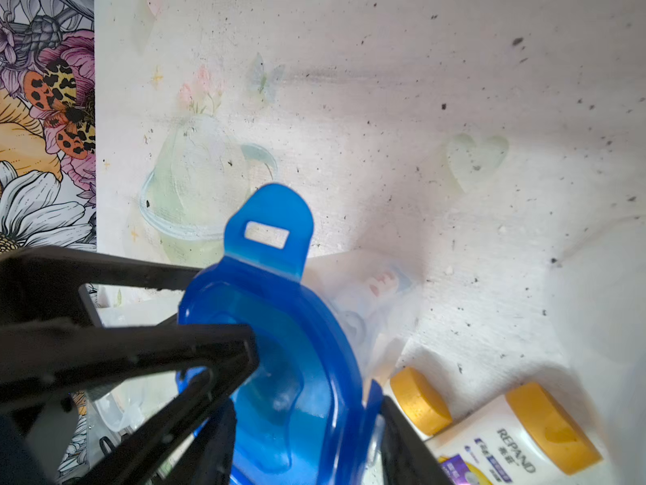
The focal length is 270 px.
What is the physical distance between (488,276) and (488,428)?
0.287 feet

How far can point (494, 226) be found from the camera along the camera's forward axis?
0.599 feet

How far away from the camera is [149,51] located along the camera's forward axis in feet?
1.191

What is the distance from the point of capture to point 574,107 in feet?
0.529

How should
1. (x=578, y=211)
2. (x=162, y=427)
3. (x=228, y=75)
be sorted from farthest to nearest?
(x=228, y=75) → (x=578, y=211) → (x=162, y=427)

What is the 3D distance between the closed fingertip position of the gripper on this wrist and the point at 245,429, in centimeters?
2.9

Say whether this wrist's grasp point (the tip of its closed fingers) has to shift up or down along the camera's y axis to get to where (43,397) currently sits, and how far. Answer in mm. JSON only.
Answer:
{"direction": "up", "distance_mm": 23}

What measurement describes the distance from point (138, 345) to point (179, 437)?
0.030 metres

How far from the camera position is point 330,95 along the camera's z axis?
234mm

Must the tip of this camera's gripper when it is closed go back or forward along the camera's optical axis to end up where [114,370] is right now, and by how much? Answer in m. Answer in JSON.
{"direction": "back", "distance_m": 0.030}

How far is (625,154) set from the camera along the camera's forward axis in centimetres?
15.3

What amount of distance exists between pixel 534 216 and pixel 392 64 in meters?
0.135

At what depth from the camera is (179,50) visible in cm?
33.0

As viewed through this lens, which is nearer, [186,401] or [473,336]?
[186,401]

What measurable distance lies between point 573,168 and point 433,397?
0.518ft

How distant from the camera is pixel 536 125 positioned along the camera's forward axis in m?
0.169

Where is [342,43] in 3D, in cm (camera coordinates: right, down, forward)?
(1.4, -14.9, 22.5)

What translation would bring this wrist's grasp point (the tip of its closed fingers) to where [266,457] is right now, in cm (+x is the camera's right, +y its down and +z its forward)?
(-1.5, 2.1, 0.5)

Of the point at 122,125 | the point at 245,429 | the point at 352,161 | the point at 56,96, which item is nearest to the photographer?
the point at 245,429

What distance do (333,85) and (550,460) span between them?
10.77 inches

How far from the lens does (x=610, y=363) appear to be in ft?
0.526

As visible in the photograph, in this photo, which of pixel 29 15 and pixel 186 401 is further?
pixel 29 15

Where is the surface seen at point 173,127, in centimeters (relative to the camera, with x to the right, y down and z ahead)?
(-19.7, -13.9, 34.9)

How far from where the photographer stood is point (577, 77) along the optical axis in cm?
16.0

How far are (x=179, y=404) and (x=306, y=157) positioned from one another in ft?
0.691

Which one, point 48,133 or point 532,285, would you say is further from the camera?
point 48,133

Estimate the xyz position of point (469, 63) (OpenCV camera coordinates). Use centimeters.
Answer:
(9.2, -10.6, 18.4)
